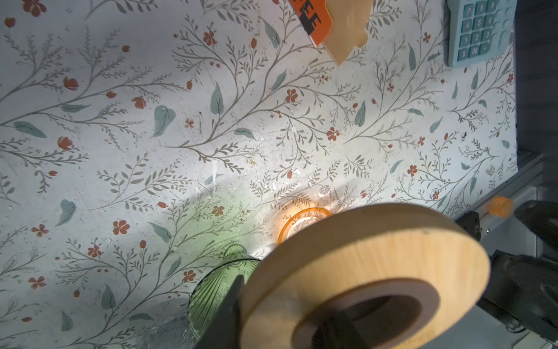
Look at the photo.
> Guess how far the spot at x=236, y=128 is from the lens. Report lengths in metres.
0.234 metres
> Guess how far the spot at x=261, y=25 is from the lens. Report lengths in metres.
0.221 metres
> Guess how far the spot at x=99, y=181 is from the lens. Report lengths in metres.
0.205 metres
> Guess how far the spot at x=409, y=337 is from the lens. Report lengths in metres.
0.089 metres
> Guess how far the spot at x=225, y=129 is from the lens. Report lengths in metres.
0.231 metres
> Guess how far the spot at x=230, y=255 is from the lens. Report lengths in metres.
0.262 metres
